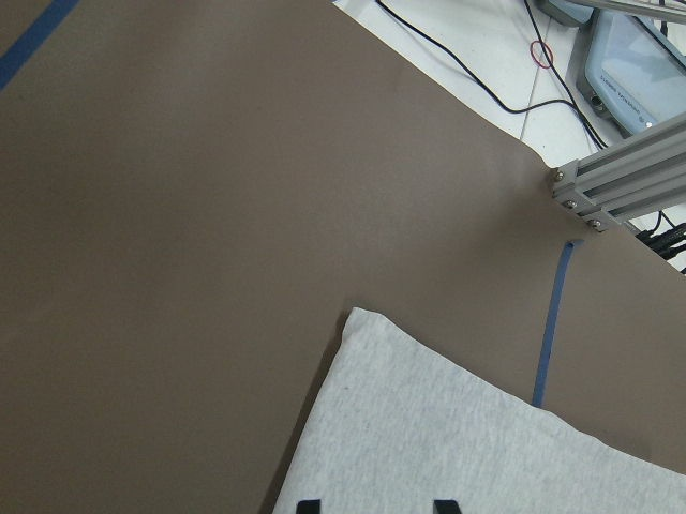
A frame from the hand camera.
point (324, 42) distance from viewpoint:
36.2 cm
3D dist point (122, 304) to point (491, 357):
25.0 cm
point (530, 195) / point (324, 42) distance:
21.0 cm
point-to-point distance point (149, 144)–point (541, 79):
54.7 cm
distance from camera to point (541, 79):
65.1 cm
